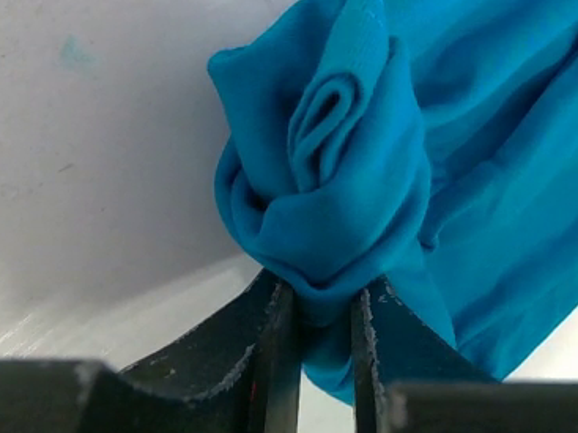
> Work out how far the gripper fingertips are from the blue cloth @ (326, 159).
Around 4.1 cm.
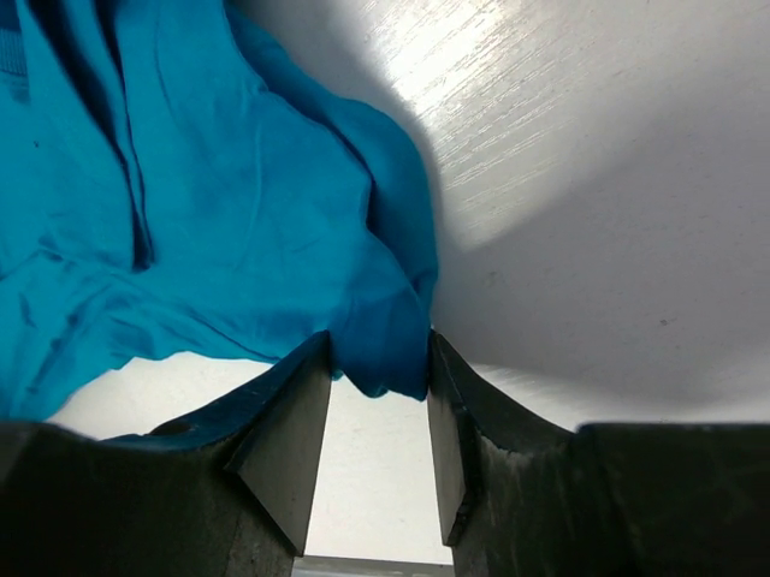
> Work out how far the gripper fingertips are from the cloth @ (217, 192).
Around 7.3 cm.
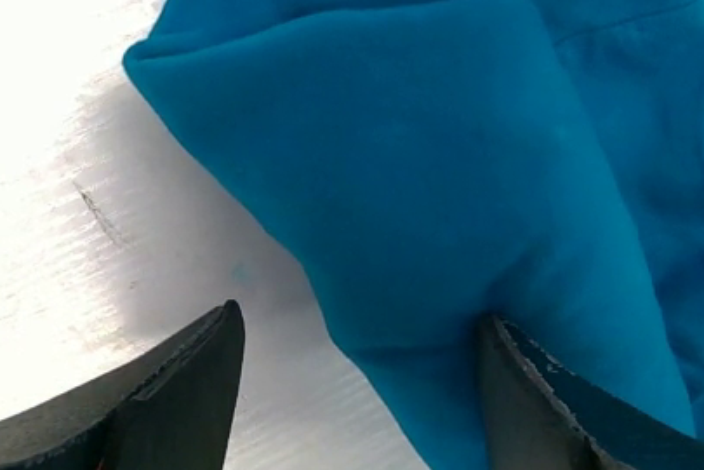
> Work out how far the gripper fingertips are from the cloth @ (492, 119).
Around 5.3 cm.
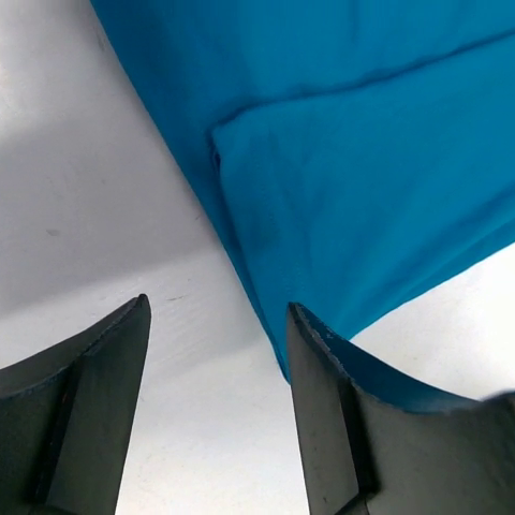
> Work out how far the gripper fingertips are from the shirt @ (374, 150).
Around 10.0 cm.
